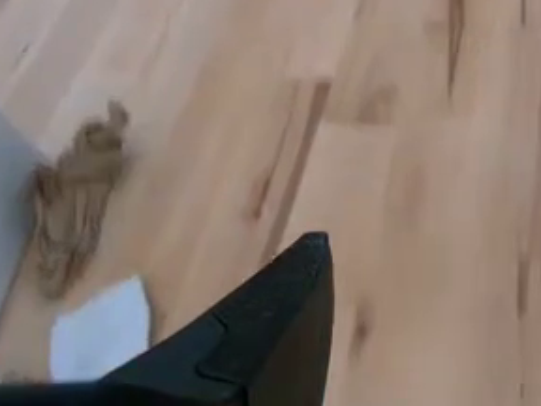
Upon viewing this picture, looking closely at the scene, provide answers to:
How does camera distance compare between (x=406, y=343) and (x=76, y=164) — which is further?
(x=76, y=164)

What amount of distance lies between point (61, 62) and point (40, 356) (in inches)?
7.95

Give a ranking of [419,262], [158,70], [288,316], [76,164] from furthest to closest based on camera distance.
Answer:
[158,70] → [76,164] → [419,262] → [288,316]

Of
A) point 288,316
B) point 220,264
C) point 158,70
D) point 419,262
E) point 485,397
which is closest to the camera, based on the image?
point 288,316

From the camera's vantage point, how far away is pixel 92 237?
13.72 inches

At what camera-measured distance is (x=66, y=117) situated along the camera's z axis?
0.41m

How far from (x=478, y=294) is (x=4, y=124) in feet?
0.84

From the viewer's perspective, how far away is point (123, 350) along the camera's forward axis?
30.7 centimetres

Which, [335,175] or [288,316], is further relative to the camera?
[335,175]

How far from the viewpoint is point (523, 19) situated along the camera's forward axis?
1.081ft

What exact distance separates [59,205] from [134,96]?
0.09 meters

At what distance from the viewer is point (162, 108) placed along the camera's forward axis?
384 millimetres

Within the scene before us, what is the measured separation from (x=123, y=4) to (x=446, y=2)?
0.753ft

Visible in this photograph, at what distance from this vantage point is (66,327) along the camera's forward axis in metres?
0.32

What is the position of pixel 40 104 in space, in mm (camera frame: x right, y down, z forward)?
(-142, -64, 419)

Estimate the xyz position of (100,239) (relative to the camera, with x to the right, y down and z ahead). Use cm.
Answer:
(-8.7, 1.8, 34.9)

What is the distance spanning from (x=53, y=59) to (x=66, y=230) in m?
0.15

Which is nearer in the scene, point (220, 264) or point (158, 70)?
point (220, 264)

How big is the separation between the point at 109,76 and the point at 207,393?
38.2 centimetres

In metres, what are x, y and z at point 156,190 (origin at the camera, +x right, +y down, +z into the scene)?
(-0.060, -0.007, 0.353)

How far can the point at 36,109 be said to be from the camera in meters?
0.42

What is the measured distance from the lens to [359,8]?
1.231ft

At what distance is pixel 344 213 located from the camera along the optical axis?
1.008 ft
